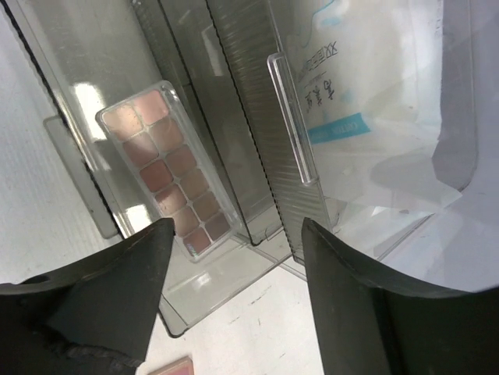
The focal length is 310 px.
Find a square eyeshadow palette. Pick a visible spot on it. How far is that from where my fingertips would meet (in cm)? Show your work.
Where the fingertips would meet: pixel (236, 226), depth: about 14.9 cm
Square eyeshadow palette: pixel (151, 132), depth: about 21.0 cm
Forward = object depth - fingertip depth = 21.0 - 14.9 = 6.1 cm
Right of the fingertips: about -6.1 cm
Down from the fingertips: about -5.8 cm
Total distance = sqrt(forward^2 + right^2 + down^2) = sqrt(6.1^2 + (-6.1)^2 + (-5.8)^2) = 10.4 cm
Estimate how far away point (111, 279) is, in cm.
8.5
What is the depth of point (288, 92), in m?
0.15
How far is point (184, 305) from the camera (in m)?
0.22
